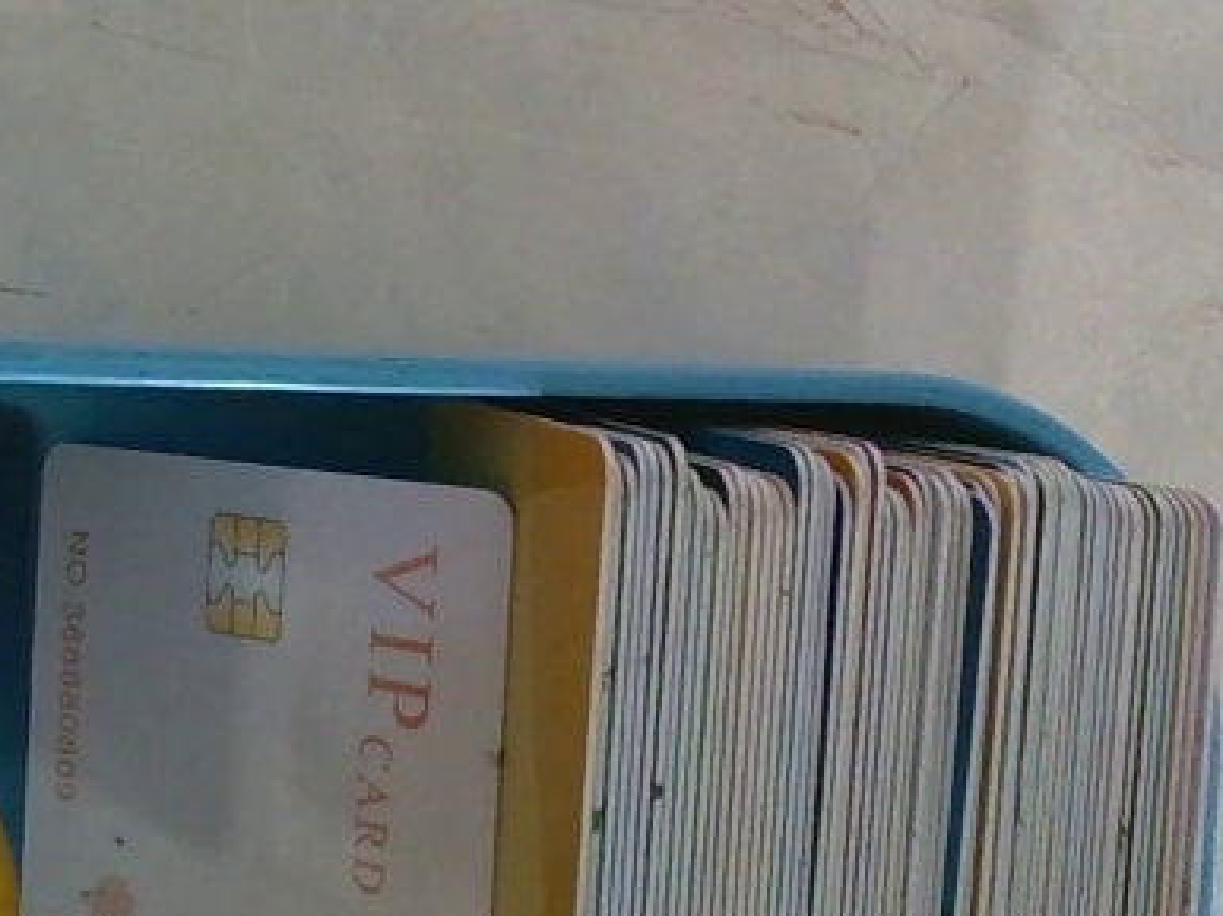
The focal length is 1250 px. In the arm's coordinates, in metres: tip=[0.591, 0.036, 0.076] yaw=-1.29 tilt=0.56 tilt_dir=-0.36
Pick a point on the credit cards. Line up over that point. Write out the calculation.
Credit cards: pixel (876, 793)
Spot straight below the gripper: (626, 854)
Error right in the picture ≈ 0.017 m
Error up in the picture ≈ 0.004 m
Picture right, in the arm's axes = (cos(yaw), sin(yaw)) = (cos(-1.29), sin(-1.29)) = (0.277, -0.961)
Picture up, in the arm's axes = (-sin(yaw), cos(yaw)) = (0.961, 0.277)
Move = error right · picture right + error up · picture up = 0.017 · (0.277, -0.961) + 0.004 · (0.961, 0.277) = (0.009, -0.015) m
Goal = tip + move = (0.591, 0.036) + (0.009, -0.015) = (0.600, 0.021) m
Length of the move = √(0.009² + (-0.015)²) = 0.017 m
Lined up to begin with (within 0.02 m)? 0.017 < 0.02, so yes
